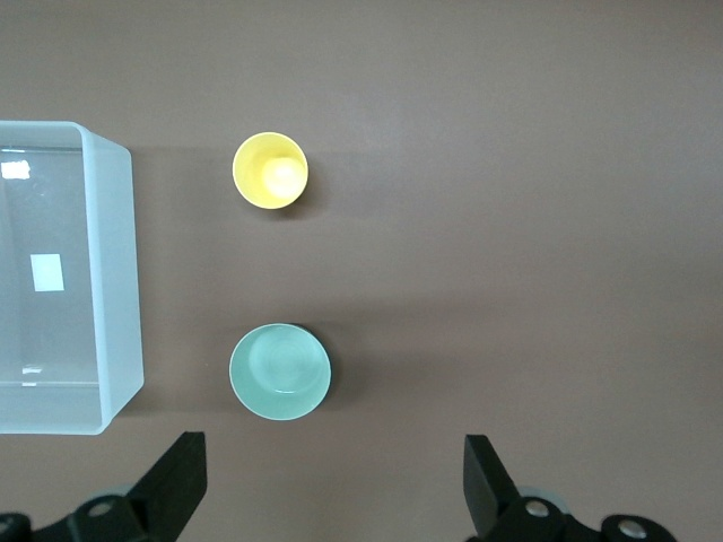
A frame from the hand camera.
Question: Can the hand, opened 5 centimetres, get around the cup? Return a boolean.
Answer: false

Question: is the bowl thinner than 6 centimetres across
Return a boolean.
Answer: false

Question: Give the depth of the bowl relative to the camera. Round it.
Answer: The z-distance from the camera to the bowl is 55 centimetres.

